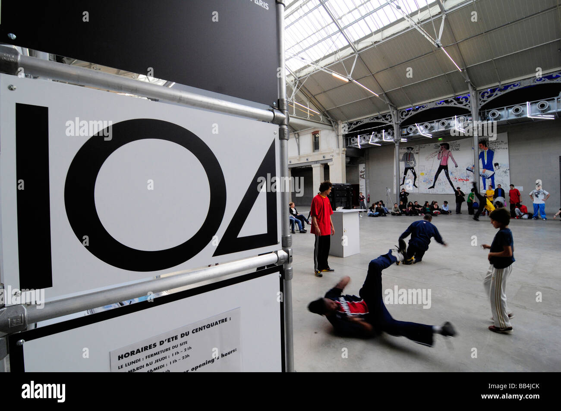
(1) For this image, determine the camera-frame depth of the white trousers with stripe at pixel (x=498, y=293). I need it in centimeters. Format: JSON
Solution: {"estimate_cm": 355.4}
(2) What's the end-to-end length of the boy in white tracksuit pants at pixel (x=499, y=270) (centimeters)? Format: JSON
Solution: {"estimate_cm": 138.0}
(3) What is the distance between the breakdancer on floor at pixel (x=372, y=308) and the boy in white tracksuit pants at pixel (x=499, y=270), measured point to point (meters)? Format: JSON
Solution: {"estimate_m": 1.544}
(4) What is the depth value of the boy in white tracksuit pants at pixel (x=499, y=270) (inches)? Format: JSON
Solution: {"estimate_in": 141.1}
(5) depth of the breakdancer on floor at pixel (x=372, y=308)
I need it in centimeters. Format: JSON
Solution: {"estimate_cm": 338.4}
